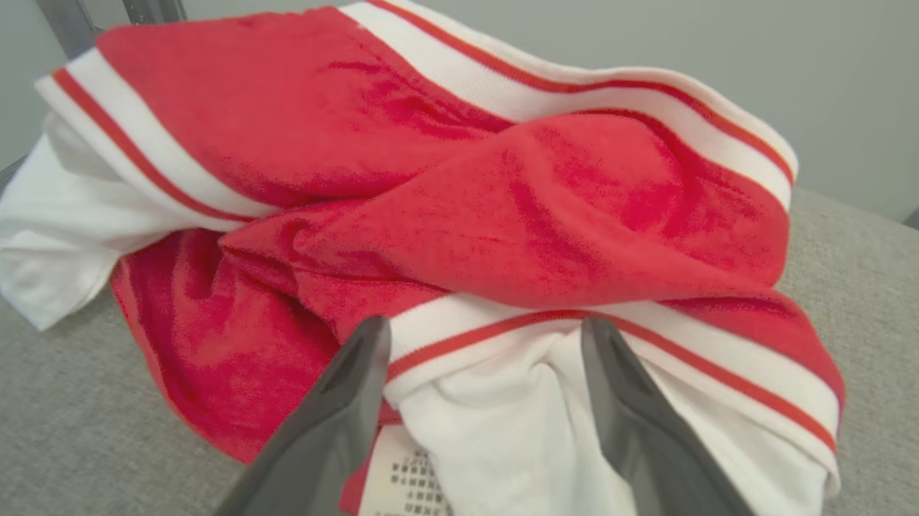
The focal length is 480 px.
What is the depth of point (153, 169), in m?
0.107
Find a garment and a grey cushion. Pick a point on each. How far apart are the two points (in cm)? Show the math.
Garment: at (326, 167), depth ≈ 11.2 cm
Grey cushion: at (35, 484), depth ≈ 11.8 cm
Gap across the image ≈ 11.1 cm
Depth gap = 11.8 - 11.2 = 0.6 cm
Distance = sqrt(gap across the image^2 + depth gap^2) = sqrt(11.1^2 + 0.6^2) = 11.1 cm
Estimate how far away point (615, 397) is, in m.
0.083
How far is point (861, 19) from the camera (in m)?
0.389
